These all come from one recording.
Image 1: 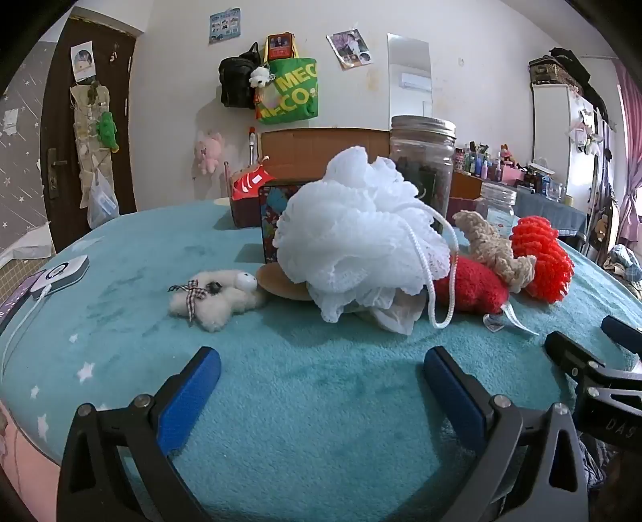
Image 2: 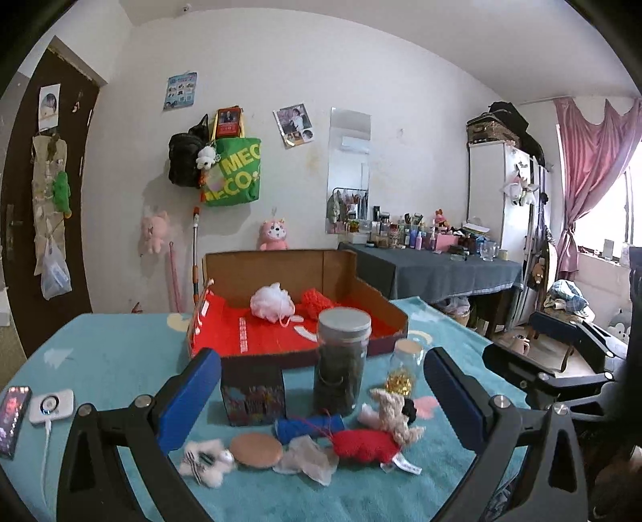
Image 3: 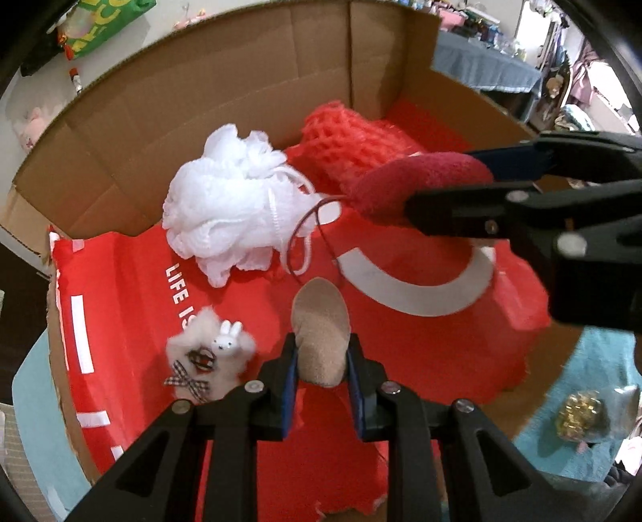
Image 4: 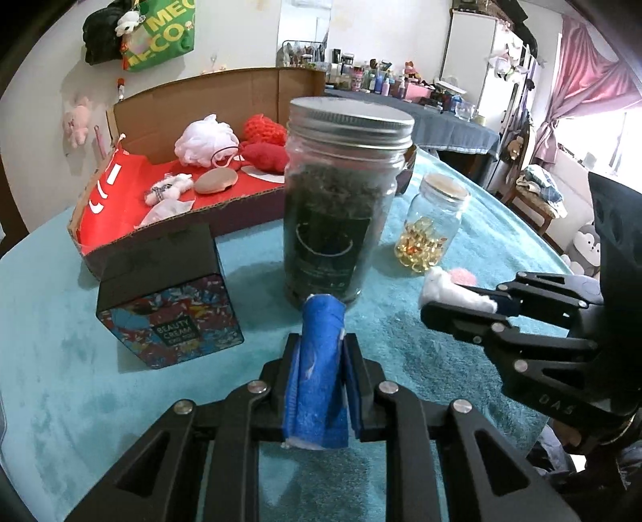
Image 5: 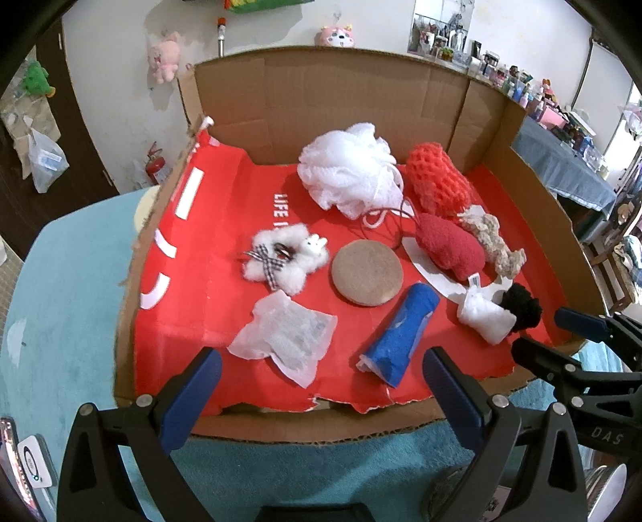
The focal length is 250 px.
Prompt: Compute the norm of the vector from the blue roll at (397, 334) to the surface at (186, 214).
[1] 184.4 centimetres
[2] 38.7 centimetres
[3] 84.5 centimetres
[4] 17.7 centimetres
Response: [4] 17.7 centimetres

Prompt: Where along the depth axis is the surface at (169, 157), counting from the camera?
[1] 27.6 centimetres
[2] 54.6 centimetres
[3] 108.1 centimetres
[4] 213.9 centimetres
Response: [3] 108.1 centimetres

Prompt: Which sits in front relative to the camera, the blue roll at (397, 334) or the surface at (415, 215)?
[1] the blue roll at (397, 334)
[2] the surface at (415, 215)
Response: [1] the blue roll at (397, 334)

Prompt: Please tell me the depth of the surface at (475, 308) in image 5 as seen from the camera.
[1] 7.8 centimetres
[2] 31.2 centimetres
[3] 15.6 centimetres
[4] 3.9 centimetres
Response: [3] 15.6 centimetres

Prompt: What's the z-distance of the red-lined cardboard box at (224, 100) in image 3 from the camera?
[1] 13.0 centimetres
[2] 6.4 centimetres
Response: [1] 13.0 centimetres

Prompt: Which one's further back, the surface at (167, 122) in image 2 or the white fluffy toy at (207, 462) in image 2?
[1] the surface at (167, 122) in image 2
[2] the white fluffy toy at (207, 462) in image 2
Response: [1] the surface at (167, 122) in image 2

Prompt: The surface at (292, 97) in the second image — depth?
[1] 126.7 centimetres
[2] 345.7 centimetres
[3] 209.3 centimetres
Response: [1] 126.7 centimetres

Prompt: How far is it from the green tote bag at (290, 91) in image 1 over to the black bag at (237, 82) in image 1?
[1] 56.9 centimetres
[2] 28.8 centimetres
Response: [2] 28.8 centimetres

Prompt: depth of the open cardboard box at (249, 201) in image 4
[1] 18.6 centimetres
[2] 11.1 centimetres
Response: [1] 18.6 centimetres

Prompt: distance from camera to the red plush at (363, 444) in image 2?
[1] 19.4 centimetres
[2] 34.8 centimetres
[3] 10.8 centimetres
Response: [1] 19.4 centimetres

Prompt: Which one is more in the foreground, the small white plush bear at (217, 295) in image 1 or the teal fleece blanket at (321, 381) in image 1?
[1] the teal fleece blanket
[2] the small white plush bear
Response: [1] the teal fleece blanket

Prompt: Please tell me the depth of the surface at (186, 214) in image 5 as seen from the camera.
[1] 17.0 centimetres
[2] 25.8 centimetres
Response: [1] 17.0 centimetres

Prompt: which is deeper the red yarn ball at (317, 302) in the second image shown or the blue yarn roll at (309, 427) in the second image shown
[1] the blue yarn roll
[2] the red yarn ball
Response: [2] the red yarn ball

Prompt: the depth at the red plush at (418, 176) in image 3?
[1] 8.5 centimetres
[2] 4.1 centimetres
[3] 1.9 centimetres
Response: [1] 8.5 centimetres

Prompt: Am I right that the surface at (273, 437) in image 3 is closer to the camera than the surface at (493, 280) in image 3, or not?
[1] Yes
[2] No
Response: [1] Yes

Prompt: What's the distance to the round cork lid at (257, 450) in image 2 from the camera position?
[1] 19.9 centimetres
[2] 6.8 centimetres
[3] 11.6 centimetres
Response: [1] 19.9 centimetres

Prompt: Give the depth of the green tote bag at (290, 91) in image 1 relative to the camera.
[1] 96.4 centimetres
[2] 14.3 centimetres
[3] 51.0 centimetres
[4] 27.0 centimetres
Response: [1] 96.4 centimetres

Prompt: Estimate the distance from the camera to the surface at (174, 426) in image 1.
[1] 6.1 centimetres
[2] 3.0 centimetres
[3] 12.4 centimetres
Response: [1] 6.1 centimetres

